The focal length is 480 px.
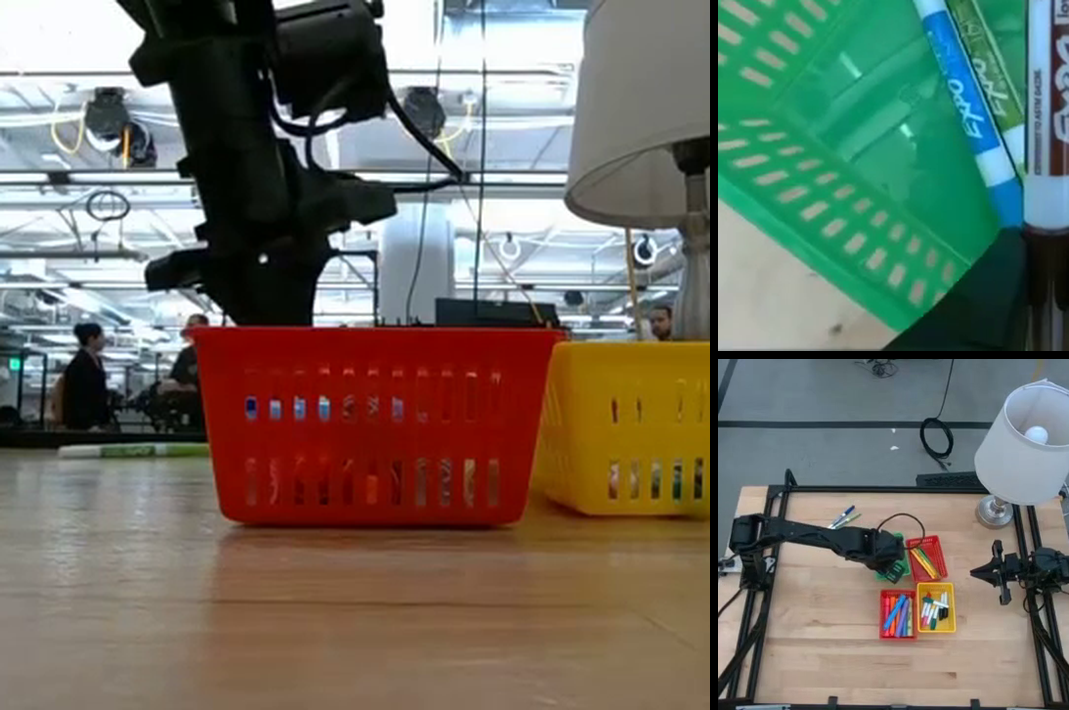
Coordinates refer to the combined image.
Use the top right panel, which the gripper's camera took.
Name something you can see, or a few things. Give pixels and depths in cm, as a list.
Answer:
- green marker (986, 57): 14.8 cm

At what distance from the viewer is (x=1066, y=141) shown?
83 millimetres

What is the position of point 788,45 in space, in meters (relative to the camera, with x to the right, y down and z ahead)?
(-0.031, -0.039, 0.154)

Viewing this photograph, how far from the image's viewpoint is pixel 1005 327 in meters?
0.06

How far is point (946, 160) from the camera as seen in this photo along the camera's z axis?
0.530ft

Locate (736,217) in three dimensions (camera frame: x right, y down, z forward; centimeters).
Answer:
(-4.9, 1.4, 17.1)

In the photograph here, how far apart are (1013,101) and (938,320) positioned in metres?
0.10

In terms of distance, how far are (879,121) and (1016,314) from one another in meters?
0.10

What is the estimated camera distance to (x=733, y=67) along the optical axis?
14.3cm

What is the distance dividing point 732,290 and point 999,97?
108 mm

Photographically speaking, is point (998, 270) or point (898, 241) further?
point (898, 241)

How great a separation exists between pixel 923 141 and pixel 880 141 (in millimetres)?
14

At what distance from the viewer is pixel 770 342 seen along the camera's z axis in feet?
0.57

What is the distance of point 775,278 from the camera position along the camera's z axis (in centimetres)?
17.1

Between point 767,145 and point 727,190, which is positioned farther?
point 767,145

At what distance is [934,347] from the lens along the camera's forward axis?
60 mm

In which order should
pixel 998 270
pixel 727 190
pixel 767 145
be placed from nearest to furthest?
1. pixel 998 270
2. pixel 727 190
3. pixel 767 145

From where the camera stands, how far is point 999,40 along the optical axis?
6.17 inches
